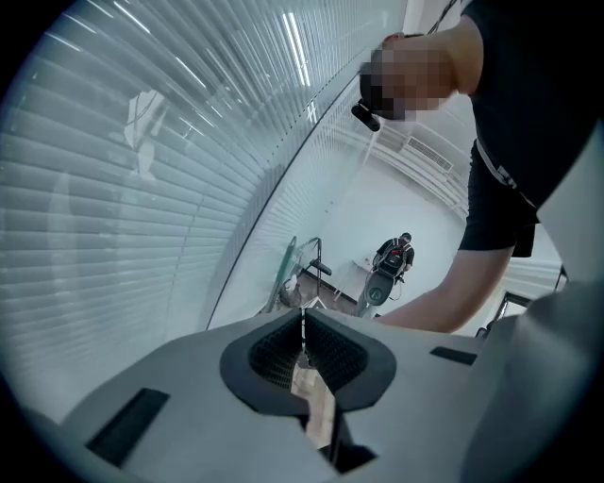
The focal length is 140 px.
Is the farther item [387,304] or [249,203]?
[387,304]

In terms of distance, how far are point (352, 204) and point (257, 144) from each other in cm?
253.8

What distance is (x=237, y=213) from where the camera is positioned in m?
0.33

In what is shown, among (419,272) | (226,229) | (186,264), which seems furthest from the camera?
(419,272)

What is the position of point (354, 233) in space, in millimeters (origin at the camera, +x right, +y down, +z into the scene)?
(987, -119, 2546)

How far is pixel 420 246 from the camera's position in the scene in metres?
2.32

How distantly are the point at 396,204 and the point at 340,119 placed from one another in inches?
100.66

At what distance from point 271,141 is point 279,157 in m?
0.06

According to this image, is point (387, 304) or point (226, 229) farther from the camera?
point (387, 304)

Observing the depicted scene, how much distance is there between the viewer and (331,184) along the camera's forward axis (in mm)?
1026

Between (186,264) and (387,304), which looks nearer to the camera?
(186,264)

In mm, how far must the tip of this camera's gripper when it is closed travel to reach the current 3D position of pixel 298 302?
1536

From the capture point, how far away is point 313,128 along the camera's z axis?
36.9 cm

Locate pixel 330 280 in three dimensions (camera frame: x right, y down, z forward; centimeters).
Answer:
(57.3, 79.0, 266.5)

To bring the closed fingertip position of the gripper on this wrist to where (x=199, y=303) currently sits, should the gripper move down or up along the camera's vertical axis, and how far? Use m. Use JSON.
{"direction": "down", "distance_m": 0.145}

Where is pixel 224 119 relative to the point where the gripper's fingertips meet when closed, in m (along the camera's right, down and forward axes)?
(-0.126, -0.239, 0.054)

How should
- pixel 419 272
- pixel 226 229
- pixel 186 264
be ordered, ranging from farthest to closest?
pixel 419 272
pixel 226 229
pixel 186 264

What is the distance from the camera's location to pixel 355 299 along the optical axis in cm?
256.8

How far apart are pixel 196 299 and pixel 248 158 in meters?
0.41

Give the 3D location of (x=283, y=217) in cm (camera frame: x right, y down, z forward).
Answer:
(-7.3, -9.3, 58.3)

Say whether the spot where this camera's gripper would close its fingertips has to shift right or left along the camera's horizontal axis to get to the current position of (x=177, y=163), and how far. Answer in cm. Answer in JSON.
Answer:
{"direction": "left", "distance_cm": 18.0}

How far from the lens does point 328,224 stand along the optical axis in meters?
2.60

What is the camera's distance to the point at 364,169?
8.099 feet

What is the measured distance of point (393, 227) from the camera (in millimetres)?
2436

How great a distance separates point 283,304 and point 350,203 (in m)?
2.07

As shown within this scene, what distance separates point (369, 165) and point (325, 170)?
7.862ft

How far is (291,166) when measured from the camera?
377 mm
